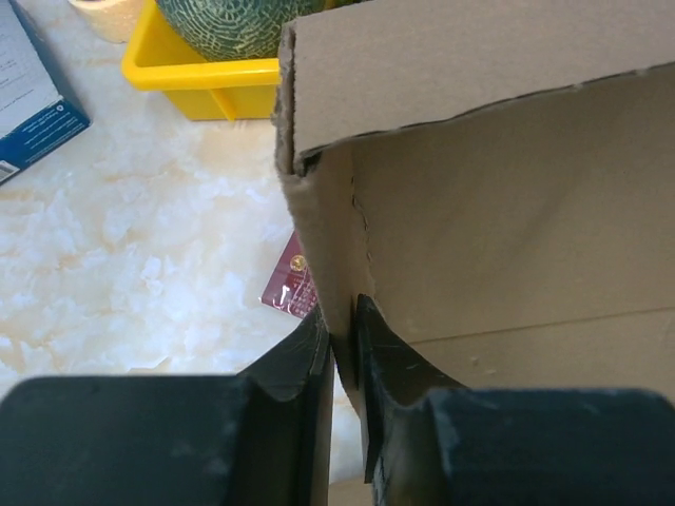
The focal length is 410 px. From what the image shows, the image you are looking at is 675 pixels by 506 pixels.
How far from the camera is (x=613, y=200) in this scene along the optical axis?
16.9 cm

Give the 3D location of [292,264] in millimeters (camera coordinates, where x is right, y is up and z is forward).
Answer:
(-32, -7, 265)

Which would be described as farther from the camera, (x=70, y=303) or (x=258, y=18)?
(x=70, y=303)

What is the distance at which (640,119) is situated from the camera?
5.71 inches

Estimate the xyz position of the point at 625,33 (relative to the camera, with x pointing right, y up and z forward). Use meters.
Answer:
(0.064, 0.050, 0.092)

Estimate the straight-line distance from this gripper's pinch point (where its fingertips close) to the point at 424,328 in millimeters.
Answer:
84

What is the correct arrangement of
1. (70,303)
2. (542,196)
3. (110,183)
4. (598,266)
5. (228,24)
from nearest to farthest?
(542,196)
(598,266)
(228,24)
(70,303)
(110,183)

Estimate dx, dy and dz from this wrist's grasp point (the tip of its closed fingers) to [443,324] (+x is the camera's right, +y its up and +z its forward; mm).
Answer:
(52, -18, 68)

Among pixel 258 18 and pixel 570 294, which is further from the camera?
pixel 258 18

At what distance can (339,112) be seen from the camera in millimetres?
81

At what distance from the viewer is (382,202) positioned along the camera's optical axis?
166 millimetres

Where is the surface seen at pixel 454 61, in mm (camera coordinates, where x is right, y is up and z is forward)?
(25, 43, 91)

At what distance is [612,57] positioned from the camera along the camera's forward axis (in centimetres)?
8.7

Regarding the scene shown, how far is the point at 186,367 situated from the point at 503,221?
204 millimetres

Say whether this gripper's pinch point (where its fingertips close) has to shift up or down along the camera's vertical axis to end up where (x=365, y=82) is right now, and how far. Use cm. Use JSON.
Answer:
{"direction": "up", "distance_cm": 5.5}

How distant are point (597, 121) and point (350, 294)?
0.109m

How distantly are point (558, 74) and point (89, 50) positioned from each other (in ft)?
1.449

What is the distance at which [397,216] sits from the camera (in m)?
0.171

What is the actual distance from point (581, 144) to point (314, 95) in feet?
0.383

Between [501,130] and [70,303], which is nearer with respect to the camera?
[501,130]

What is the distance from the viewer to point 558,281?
0.199 metres

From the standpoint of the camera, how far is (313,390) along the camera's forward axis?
69 mm

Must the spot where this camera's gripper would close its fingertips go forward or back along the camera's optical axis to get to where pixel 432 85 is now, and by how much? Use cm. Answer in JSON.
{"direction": "back", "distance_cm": 6.2}

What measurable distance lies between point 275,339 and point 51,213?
21.8 cm

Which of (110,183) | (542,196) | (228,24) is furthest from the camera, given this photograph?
(110,183)

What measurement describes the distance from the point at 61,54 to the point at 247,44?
0.246 metres

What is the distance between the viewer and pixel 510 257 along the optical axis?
18.9 cm
